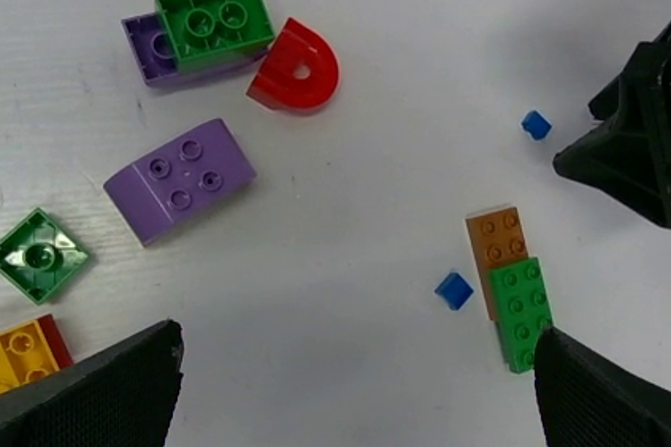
Q1. Moving rightward in the image from the small blue lego at (454,289), is the gripper heading away from or toward the purple brick at (200,168)?
A1. away from

Q2. If I add a logo on one half, which half keeps it off the small blue lego at (454,289), right or left?
A2. left

Q3. If the photo were a map with north at the top, would the purple brick at (200,168) be south of the green brick at (38,257)?
A3. no

Q4. If a pointer landed on the green brick at (38,257) when it was meant for the purple brick at (200,168), which direction would correct it, right or left?
A4. right

Q5. Is the horizontal gap from the green brick at (38,257) to the right edge bigger than half the image width?
A5. yes

Q6. Would the orange-brown brick at (497,232) appear on the right or left if this photo were shown unmirrored?
A6. right

